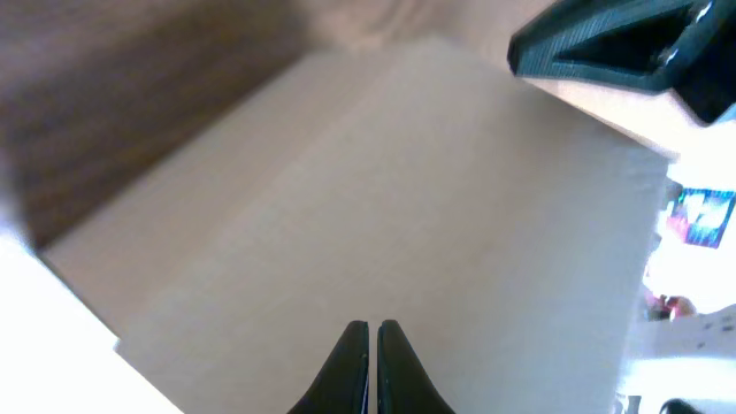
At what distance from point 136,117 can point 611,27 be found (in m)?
0.217

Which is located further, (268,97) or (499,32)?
(499,32)

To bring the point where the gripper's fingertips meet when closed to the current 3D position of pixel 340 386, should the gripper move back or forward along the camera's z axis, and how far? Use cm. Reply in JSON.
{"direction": "back", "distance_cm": 3.4}

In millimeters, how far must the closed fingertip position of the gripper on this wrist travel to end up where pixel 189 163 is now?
150

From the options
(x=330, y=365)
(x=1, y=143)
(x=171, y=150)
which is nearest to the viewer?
(x=330, y=365)

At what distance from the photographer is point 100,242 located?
0.169 metres

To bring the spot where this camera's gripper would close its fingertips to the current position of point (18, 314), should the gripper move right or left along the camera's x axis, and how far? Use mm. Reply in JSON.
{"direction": "left", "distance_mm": 154}

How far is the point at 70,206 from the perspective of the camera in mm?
171

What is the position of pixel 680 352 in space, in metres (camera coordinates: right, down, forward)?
(0.269, 0.126, 0.321)

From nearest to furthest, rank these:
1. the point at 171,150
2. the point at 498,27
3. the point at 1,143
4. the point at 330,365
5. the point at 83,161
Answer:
the point at 330,365
the point at 1,143
the point at 83,161
the point at 171,150
the point at 498,27

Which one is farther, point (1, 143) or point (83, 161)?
point (83, 161)

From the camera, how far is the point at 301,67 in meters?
0.254

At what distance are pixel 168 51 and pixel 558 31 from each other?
185mm

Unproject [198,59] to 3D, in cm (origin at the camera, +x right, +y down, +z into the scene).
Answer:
(-9.5, -8.2, 20.5)

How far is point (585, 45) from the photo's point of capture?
15.3 centimetres

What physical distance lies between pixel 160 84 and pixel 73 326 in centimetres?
12.7

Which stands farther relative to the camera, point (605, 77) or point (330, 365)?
point (605, 77)

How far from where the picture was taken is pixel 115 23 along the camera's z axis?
173mm

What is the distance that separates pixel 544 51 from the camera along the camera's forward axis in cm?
15.1

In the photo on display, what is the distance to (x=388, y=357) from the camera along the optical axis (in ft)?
0.237

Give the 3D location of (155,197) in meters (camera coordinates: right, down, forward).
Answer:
(-0.107, -0.005, 0.185)

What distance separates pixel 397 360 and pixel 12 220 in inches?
7.11

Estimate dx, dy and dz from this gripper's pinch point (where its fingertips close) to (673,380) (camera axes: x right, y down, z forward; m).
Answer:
(0.279, 0.125, 0.244)

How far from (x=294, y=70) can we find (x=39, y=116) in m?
0.140

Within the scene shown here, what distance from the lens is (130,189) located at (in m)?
0.189

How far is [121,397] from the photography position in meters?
0.204

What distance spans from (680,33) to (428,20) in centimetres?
25.8
